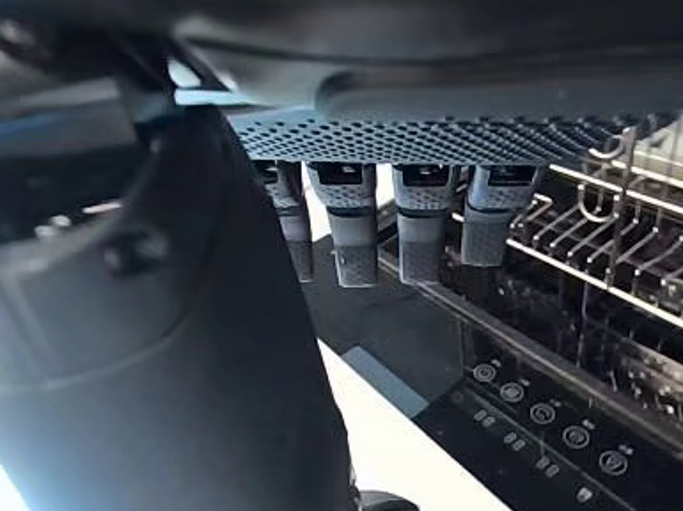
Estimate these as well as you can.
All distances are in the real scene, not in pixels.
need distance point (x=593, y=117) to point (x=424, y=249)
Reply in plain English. distance from point (x=593, y=117) to point (x=424, y=249) is roughly 4.3 in
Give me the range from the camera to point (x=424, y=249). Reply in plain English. The camera is separated from point (x=424, y=249) by 6.7 in.
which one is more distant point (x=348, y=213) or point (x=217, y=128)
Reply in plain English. Between point (x=348, y=213) and point (x=217, y=128), the object deeper in the scene is point (x=348, y=213).
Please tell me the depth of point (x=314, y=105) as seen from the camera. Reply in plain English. Point (x=314, y=105) is at a depth of 2.3 in.
